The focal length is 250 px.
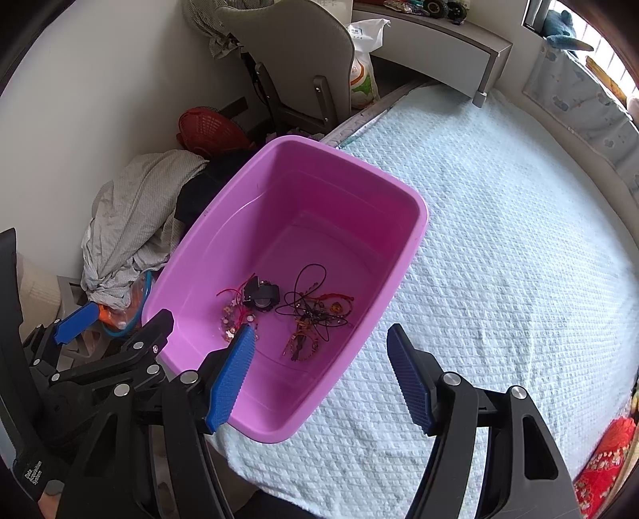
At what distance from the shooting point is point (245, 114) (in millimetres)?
1099

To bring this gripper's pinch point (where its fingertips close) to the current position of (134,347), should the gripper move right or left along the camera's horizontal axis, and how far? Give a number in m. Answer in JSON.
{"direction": "left", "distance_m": 0.105}

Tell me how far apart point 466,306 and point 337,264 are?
267 mm

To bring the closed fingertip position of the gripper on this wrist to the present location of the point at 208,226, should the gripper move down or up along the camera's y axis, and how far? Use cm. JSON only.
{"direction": "up", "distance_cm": 9.8}

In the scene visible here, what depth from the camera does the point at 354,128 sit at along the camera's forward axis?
0.57 meters

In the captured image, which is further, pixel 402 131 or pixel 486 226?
pixel 402 131

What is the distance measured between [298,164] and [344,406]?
408 millimetres

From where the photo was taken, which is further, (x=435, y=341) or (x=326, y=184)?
(x=435, y=341)

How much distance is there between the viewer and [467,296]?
0.42m

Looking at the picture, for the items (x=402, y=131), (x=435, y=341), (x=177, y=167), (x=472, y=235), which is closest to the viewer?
(x=435, y=341)

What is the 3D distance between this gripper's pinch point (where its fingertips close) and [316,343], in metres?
0.30

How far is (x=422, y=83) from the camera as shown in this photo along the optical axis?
0.62m

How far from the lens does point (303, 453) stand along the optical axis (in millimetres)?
360

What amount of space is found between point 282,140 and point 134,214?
689 mm

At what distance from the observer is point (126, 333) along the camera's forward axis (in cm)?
64.4

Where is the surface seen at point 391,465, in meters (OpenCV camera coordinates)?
(0.131, 0.361, 0.339)

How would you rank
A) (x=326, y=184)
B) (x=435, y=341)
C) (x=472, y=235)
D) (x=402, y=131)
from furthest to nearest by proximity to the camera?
(x=402, y=131), (x=472, y=235), (x=435, y=341), (x=326, y=184)

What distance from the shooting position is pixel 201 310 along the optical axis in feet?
1.23

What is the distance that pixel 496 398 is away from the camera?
0.236 feet

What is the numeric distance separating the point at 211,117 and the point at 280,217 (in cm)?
60.7

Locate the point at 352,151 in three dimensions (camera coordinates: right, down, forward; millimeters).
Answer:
(72, -280, 521)

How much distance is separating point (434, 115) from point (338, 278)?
55.9 cm

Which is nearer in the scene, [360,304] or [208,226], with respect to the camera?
[208,226]

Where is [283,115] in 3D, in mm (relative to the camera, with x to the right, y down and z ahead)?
(-143, -599, 796)

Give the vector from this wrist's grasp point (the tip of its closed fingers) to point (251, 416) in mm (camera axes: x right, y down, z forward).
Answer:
(-83, 133, 116)

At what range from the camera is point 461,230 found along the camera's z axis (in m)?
0.46

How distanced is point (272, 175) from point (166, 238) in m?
0.58
